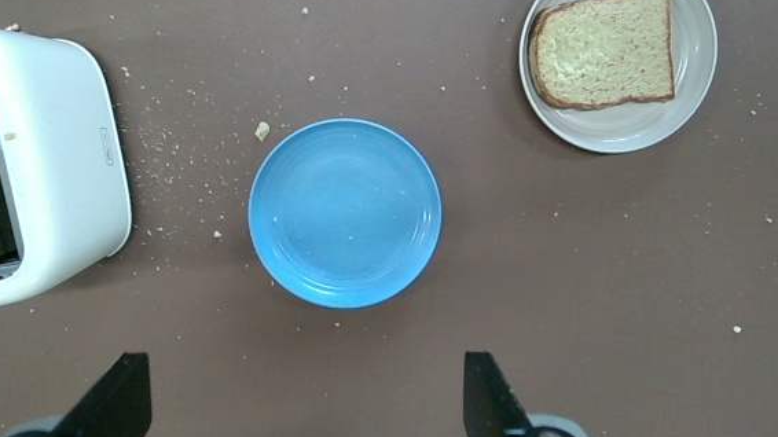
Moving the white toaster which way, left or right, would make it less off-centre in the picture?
right
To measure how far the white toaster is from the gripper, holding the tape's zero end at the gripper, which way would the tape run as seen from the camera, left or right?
left
